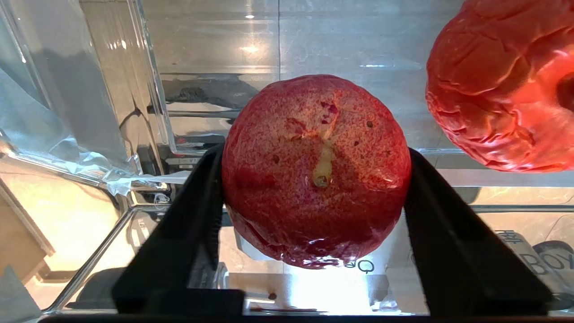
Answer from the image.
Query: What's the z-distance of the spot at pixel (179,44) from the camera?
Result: The spot at pixel (179,44) sits about 92.7 centimetres away.
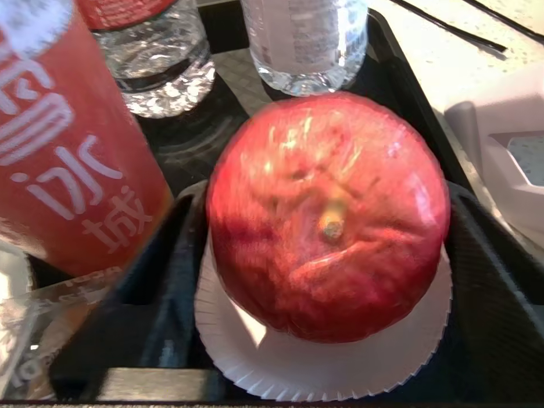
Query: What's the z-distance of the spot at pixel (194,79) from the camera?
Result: The spot at pixel (194,79) sits about 24.0 centimetres away.
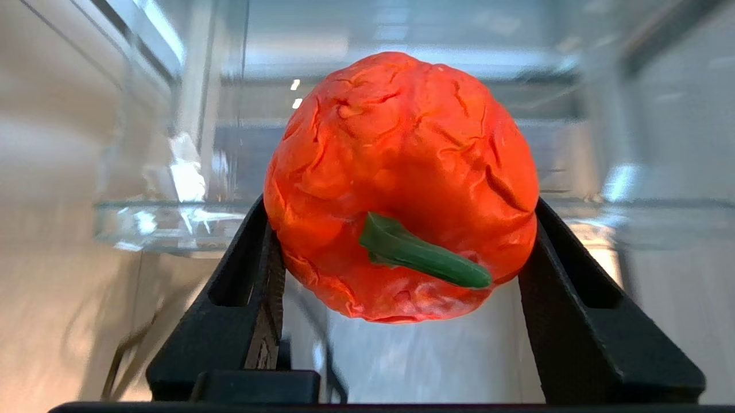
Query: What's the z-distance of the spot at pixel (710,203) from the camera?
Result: The spot at pixel (710,203) sits about 29.7 centimetres away.
